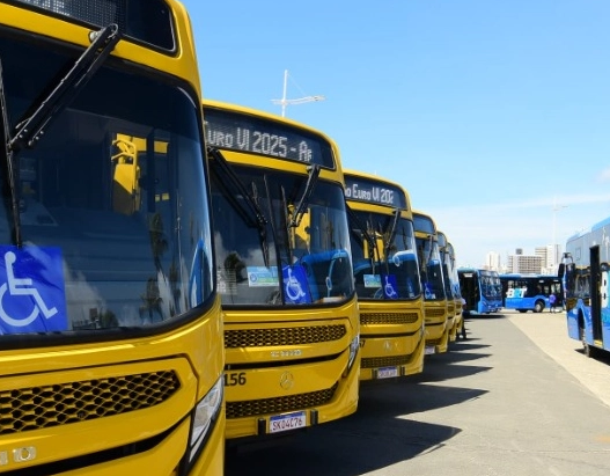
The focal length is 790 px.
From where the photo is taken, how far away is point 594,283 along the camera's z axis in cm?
1909

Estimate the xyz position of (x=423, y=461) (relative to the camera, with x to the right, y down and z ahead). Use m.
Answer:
(1.13, 2.19, 7.86)

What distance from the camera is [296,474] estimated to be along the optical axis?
23.7ft

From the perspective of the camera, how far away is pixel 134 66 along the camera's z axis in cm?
351

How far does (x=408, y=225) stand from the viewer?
12.9 metres

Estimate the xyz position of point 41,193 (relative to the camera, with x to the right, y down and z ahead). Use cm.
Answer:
(-102, -17, 297)

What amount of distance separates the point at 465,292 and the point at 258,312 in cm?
4175

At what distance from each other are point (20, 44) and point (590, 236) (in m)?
18.1

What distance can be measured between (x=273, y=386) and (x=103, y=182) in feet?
10.8

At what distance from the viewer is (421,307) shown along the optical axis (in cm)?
1147

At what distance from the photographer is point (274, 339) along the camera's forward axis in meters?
6.33

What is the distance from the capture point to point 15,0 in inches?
119

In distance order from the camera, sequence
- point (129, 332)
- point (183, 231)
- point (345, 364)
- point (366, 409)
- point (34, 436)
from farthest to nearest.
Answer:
point (366, 409)
point (345, 364)
point (183, 231)
point (129, 332)
point (34, 436)

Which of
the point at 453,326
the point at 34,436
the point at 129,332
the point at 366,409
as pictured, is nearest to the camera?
the point at 34,436

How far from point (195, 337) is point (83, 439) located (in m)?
0.77

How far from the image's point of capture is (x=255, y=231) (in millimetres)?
6688

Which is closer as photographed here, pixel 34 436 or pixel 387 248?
pixel 34 436

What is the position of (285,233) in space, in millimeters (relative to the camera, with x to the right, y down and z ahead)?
(-183, -37, 6912)

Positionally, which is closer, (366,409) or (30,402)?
(30,402)

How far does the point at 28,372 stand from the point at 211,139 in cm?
425

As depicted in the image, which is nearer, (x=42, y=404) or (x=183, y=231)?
(x=42, y=404)

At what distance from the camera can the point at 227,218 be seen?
259 inches

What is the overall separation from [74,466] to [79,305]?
0.61 metres
